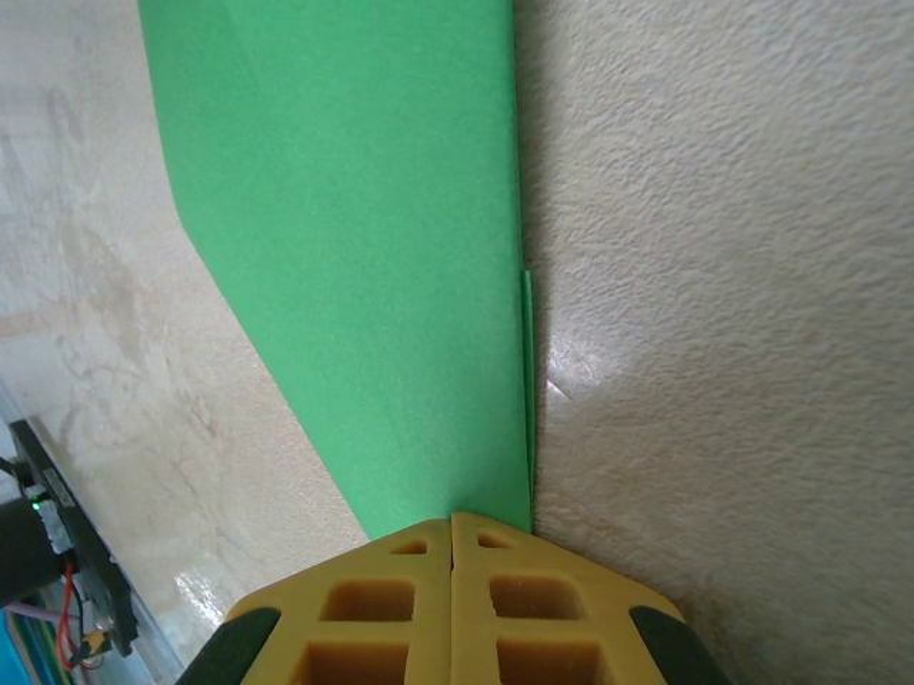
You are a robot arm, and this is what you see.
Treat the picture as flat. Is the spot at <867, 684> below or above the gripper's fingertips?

below

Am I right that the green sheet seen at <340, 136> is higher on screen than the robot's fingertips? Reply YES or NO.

YES

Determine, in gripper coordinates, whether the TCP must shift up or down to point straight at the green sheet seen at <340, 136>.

up

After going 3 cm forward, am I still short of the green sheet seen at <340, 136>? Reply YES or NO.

NO

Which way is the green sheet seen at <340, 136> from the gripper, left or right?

left

